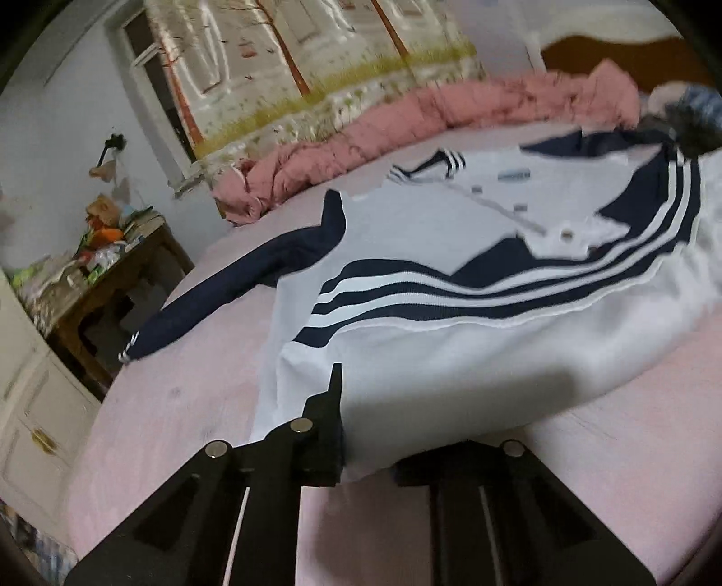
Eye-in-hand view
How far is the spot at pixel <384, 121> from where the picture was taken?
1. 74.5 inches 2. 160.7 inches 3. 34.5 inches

3

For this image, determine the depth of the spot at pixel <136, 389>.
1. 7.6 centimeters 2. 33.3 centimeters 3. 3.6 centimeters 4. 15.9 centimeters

2

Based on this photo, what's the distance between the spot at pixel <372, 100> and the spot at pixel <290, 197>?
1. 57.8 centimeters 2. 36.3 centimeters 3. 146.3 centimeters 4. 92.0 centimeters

1

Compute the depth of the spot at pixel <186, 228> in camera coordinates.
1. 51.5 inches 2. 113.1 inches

1

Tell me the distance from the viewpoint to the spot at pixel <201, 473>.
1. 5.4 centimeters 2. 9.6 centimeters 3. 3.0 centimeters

1

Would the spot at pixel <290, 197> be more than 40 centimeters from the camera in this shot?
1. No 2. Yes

2

